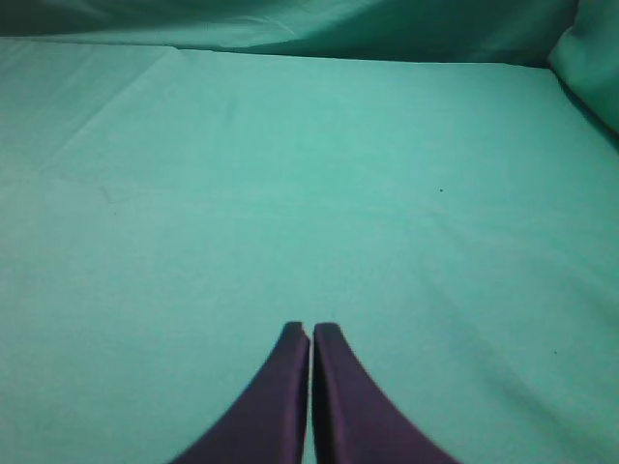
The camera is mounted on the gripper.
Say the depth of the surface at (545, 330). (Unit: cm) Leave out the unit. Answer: 29.0
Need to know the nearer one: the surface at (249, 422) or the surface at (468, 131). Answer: surface at (249, 422)
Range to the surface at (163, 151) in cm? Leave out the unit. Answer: 45.8
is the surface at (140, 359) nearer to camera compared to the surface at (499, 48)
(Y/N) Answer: Y.
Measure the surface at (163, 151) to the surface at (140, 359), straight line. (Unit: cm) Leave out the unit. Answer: 23.8
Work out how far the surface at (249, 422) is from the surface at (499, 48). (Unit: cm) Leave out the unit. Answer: 69.1
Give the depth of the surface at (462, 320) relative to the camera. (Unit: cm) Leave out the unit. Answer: 29.6
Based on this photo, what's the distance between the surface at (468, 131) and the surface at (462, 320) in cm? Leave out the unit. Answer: 25.4
